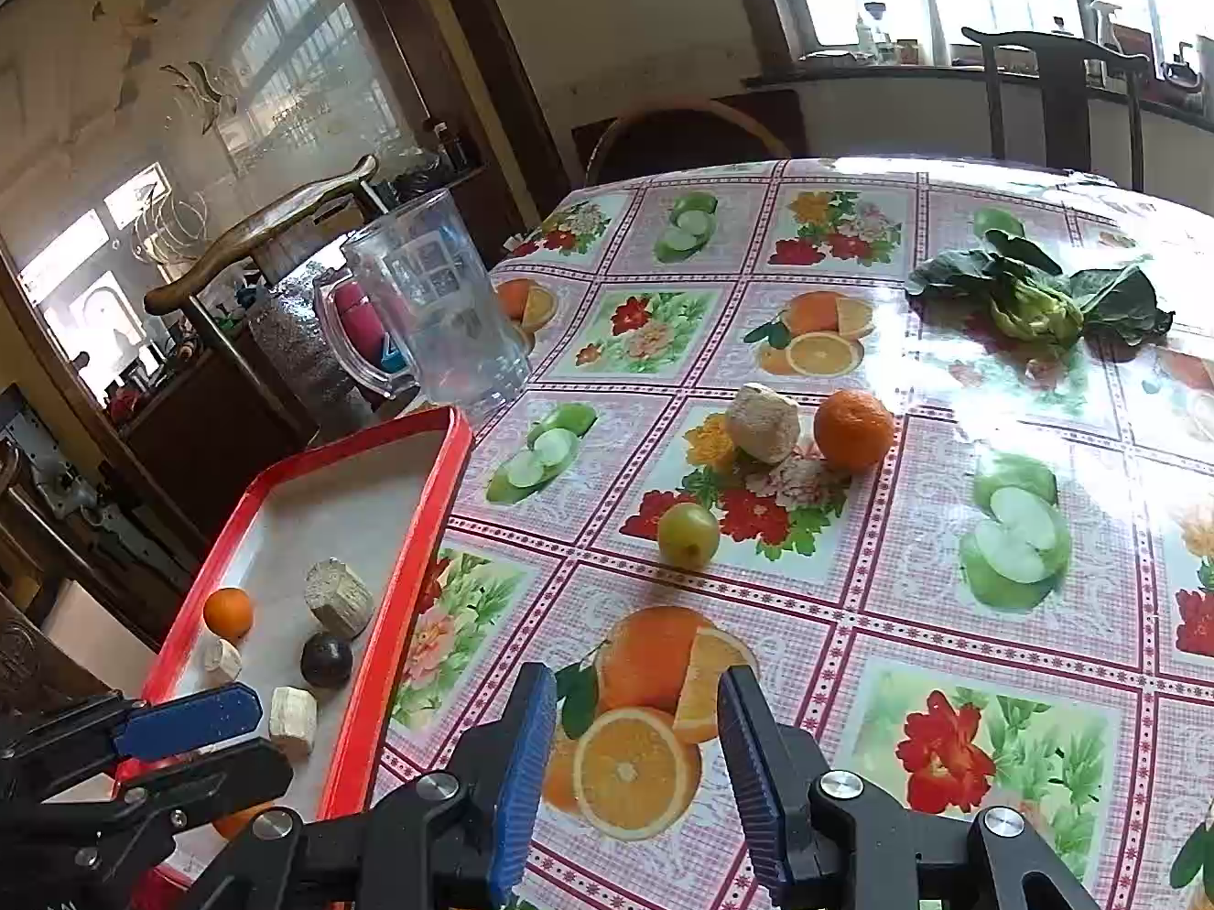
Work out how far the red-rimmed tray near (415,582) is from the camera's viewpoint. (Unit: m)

The camera is 0.258 m from the red-rimmed tray near (415,582).

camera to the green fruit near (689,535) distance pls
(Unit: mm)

About 219 mm from the camera.

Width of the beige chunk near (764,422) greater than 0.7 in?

Yep

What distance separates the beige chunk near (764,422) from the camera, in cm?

Estimated at 24.4 cm.

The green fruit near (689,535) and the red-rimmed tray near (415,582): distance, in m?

About 0.134 m, straight-line.

